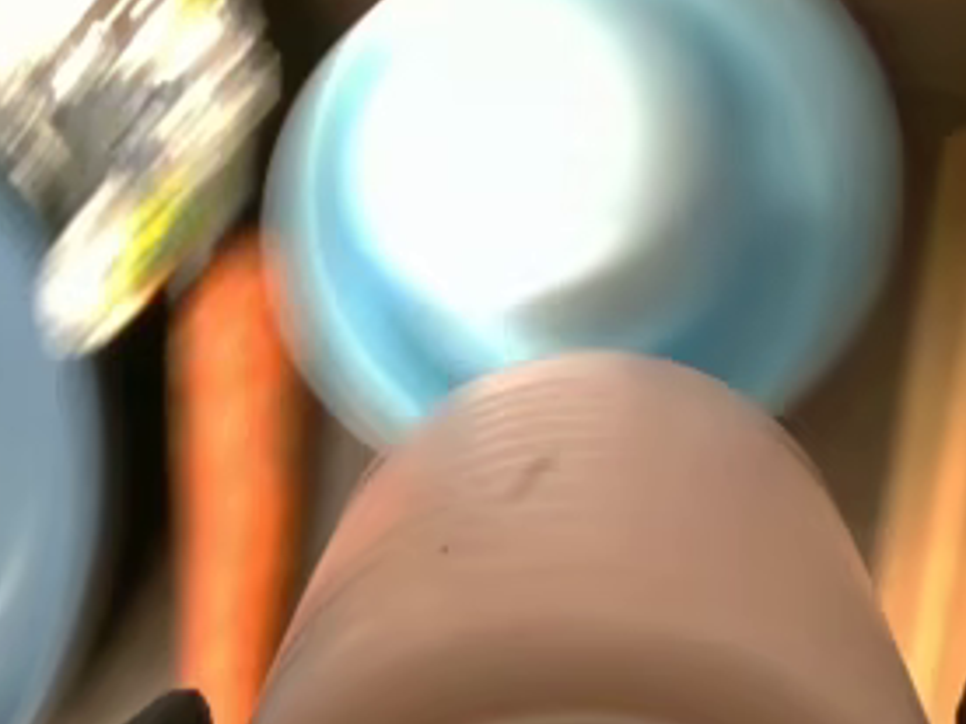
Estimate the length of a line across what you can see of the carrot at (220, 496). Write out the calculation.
Physical span ≈ 2.9 cm
Edge pixels: (176, 496), (302, 496)
Span in the image = 302 − 176 = 126 px
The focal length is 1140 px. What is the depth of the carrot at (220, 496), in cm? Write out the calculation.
Depth = focal length × physical span / span in the image = 1140 × 2.9 / 126 = 26.2 cm
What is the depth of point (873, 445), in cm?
27.1
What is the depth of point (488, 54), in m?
0.205
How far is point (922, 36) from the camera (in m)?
0.285
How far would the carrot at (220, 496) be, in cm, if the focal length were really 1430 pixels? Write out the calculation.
Depth = focal length × physical span / span in the image = 1430 × 2.9 / 126 = 32.9 cm
